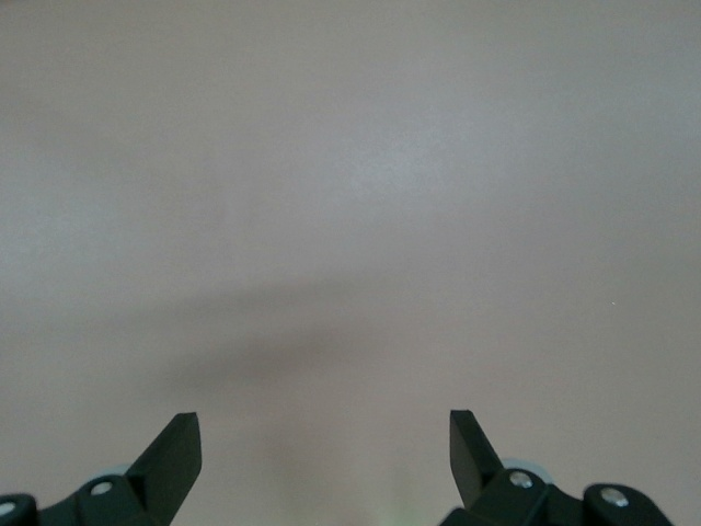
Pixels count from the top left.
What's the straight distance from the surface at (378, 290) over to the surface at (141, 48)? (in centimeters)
My estimate is 49.5 cm.
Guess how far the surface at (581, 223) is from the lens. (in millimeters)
636 mm or so.
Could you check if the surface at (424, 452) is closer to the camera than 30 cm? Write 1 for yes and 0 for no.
0
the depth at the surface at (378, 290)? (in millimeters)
Maybe 650 mm.
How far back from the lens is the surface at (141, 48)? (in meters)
Somewhere near 0.607 m.
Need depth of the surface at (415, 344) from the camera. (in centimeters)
Its depth is about 66.0 cm.
